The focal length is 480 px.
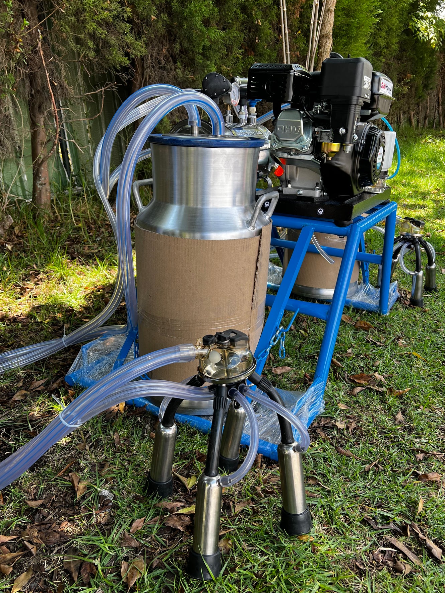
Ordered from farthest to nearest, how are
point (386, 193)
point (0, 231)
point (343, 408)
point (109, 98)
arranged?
point (109, 98) > point (0, 231) > point (386, 193) > point (343, 408)

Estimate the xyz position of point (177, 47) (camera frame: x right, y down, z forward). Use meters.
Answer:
(-0.38, -2.09, 4.08)

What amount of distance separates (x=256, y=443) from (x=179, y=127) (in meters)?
1.36

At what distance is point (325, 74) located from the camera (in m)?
2.00

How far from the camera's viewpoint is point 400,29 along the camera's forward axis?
8.18 m

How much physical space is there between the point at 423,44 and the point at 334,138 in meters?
8.63

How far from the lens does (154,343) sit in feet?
6.06

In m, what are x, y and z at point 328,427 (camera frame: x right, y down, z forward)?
(0.44, 0.55, 2.00)

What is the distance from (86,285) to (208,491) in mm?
2229

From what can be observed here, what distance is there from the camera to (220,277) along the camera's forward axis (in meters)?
1.71

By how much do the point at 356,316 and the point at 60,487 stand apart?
1958 mm

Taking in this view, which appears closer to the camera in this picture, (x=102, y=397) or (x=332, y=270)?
(x=102, y=397)

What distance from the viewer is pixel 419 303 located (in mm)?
3033

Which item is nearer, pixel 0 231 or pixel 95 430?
pixel 95 430

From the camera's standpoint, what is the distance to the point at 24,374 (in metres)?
2.26

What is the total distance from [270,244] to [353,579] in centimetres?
127

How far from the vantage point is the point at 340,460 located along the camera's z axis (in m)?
1.81

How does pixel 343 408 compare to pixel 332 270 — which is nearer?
pixel 343 408

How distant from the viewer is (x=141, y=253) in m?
1.81

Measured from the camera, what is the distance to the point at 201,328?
1.76 m

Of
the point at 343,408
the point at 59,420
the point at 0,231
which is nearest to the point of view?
the point at 59,420

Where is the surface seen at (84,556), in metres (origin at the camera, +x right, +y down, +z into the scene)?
(-0.41, 0.77, 1.41)

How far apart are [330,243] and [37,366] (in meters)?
1.78
